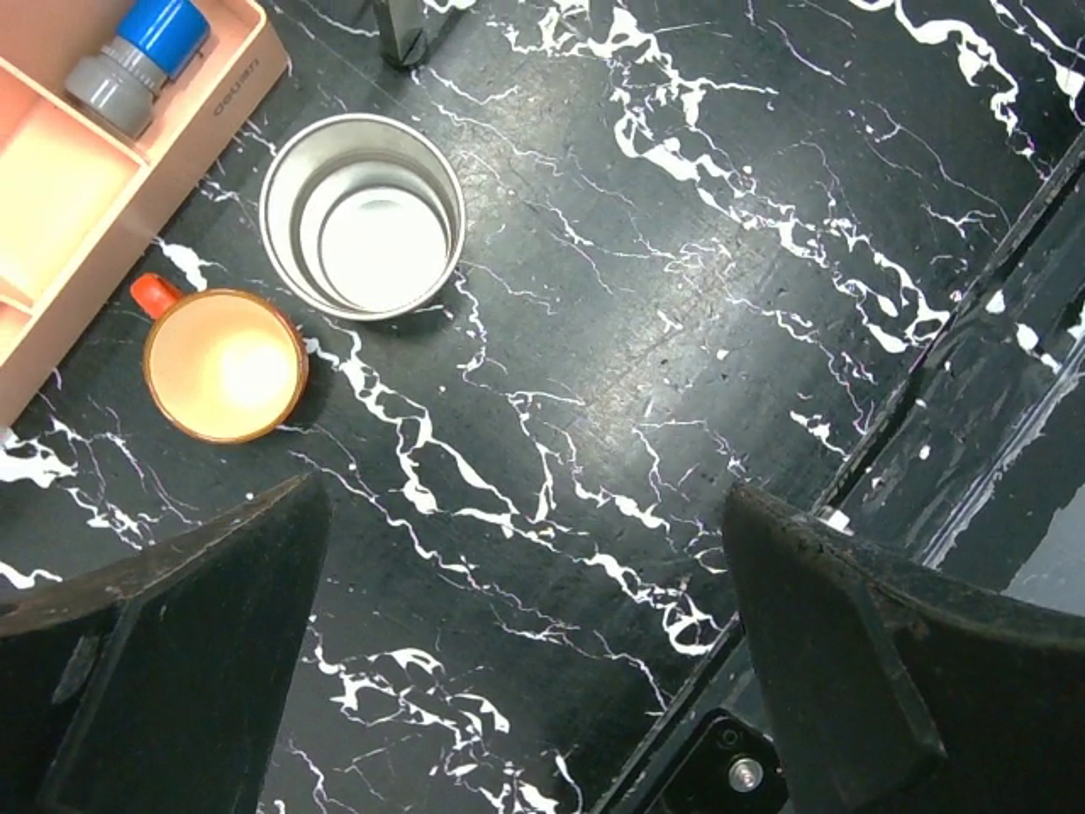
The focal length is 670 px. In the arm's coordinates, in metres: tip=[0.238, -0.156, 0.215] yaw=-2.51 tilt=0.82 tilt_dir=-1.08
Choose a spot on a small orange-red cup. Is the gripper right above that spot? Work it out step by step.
Small orange-red cup: pixel (224, 356)
Where the gripper would land: (471, 423)
Gap right in the picture ≈ -0.108 m
Gap up in the picture ≈ 0.033 m
Picture right, in the arm's axes = (cos(yaw), sin(yaw)) = (cos(-2.51), sin(-2.51)) = (-0.807, -0.590)
Picture up, in the arm's axes = (-sin(yaw), cos(yaw)) = (0.590, -0.807)
Move = gap right × picture right + gap up × picture up = -0.108 × (-0.807, -0.590) + 0.033 × (0.590, -0.807) = (0.107, 0.037) m
New position = tip + move = (0.238, -0.156) + (0.107, 0.037) = (0.345, -0.119) m
Distance to move = √(0.107² + 0.037²) = 0.113 m
Lined up (within 0.02 m)? 0.113 ≥ 0.02, so no
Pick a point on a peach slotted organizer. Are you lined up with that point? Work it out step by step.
Peach slotted organizer: pixel (89, 194)
Where the gripper would land: (471, 423)
Gap right in the picture ≈ -0.172 m
Gap up in the picture ≈ 0.106 m
Picture right, in the arm's axes = (cos(yaw), sin(yaw)) = (cos(-2.51), sin(-2.51)) = (-0.807, -0.590)
Picture up, in the arm's axes = (-sin(yaw), cos(yaw)) = (0.590, -0.807)
Move = gap right × picture right + gap up × picture up = -0.172 × (-0.807, -0.590) + 0.106 × (0.590, -0.807) = (0.201, 0.016) m
New position = tip + move = (0.238, -0.156) + (0.201, 0.016) = (0.439, -0.140) m
Distance to move = √(0.201² + 0.016²) = 0.202 m
Lined up (within 0.02 m)? 0.202 ≥ 0.02, so no
